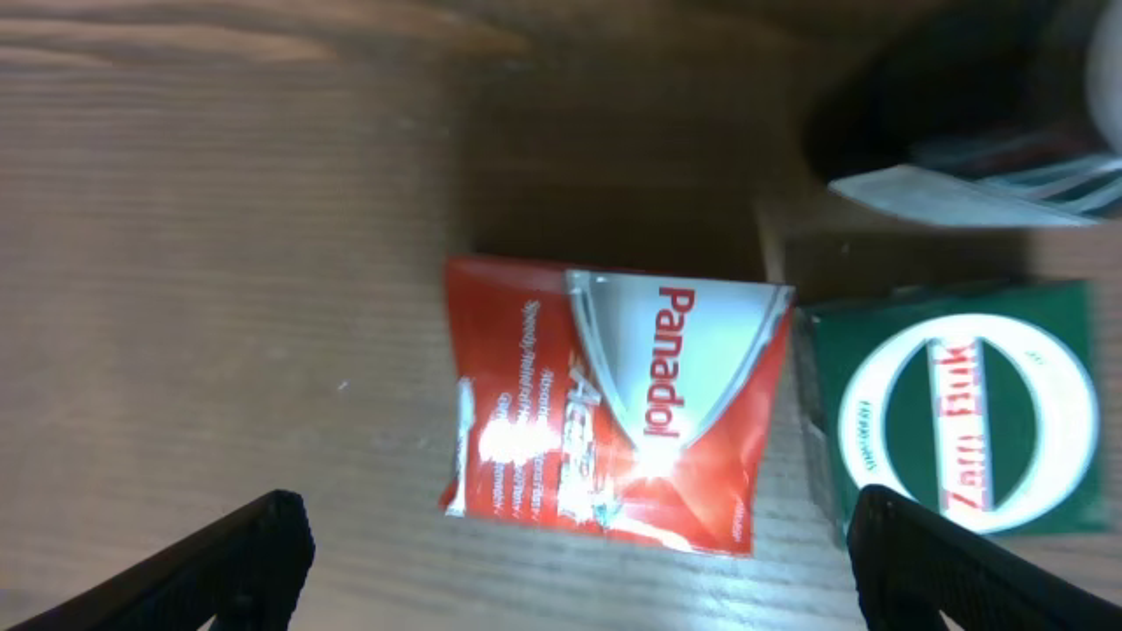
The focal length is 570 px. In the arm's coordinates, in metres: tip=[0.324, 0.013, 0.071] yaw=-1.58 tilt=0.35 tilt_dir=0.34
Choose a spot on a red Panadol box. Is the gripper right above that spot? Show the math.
Red Panadol box: pixel (617, 365)
Going straight down, the gripper lands at: (584, 428)
Gap right in the image ~ 0.008 m
Gap up in the image ~ 0.016 m
Image right, in the arm's axes = (cos(yaw), sin(yaw)) = (cos(-1.58), sin(-1.58)) = (-0.009, -1.000)
Image up, in the arm's axes = (-sin(yaw), cos(yaw)) = (1.000, -0.009)
Move = gap right * image right + gap up * image up = 0.008 * (-0.009, -1.000) + 0.016 * (1.000, -0.009) = (0.016, -0.008) m
Goal = tip + move = (0.324, 0.013) + (0.016, -0.008) = (0.340, 0.005) m
Length of the move = sqrt(0.016**2 + (-0.008)**2) = 0.018 m
Lined up (within 0.02 m)? 0.018 < 0.02, so yes
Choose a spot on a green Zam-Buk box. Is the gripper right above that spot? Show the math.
Green Zam-Buk box: pixel (952, 402)
Going straight down, the gripper lands at: (584, 428)
Gap right in the image ~ 0.089 m
Gap up in the image ~ 0.009 m
Image right, in the arm's axes = (cos(yaw), sin(yaw)) = (cos(-1.58), sin(-1.58)) = (-0.009, -1.000)
Image up, in the arm's axes = (-sin(yaw), cos(yaw)) = (1.000, -0.009)
Move = gap right * image right + gap up * image up = 0.089 * (-0.009, -1.000) + 0.009 * (1.000, -0.009) = (0.008, -0.089) m
Goal = tip + move = (0.324, 0.013) + (0.008, -0.089) = (0.332, -0.076) m
Length of the move = sqrt(0.008**2 + (-0.089)**2) = 0.089 m
Lined up (within 0.02 m)? 0.089 >= 0.02, so no
